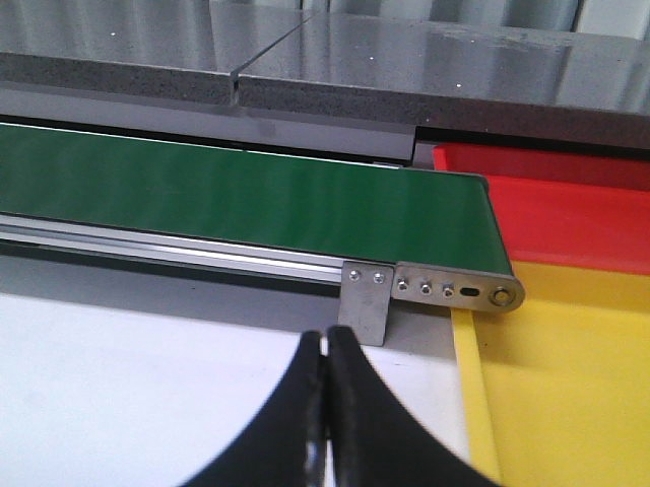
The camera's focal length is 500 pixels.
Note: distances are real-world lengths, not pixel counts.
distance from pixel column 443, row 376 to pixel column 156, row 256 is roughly 208mm
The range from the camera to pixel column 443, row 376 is 330mm.
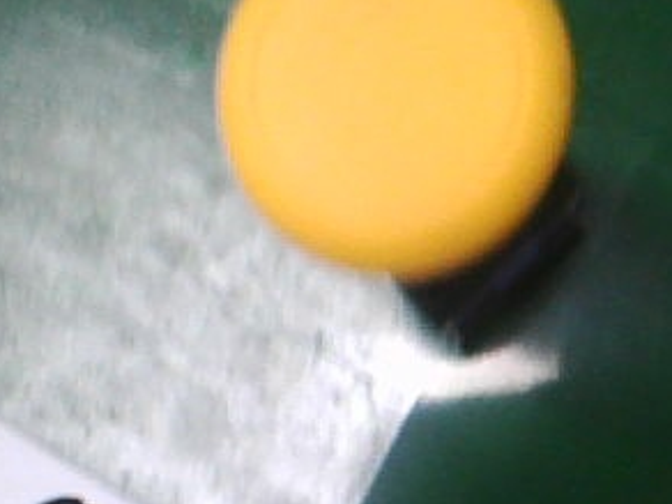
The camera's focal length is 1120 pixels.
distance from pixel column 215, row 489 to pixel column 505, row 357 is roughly 53mm
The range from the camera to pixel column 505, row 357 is 183mm.
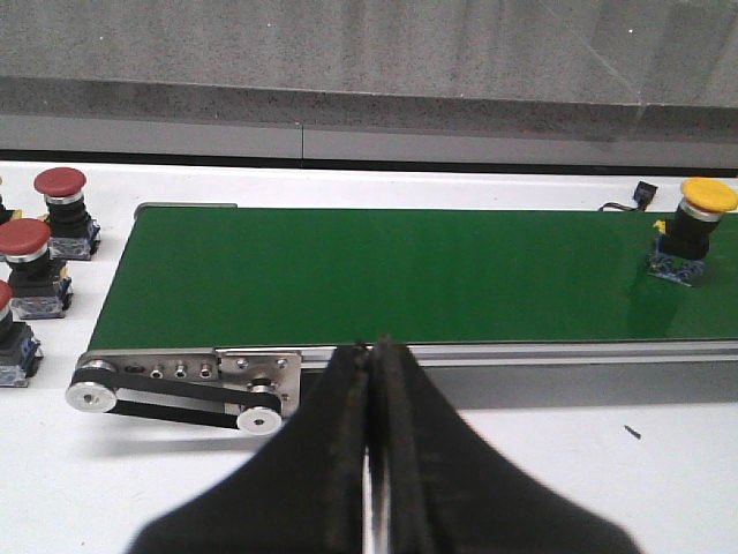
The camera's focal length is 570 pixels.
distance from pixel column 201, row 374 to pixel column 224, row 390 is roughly 18mm
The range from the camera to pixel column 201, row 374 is 351mm.
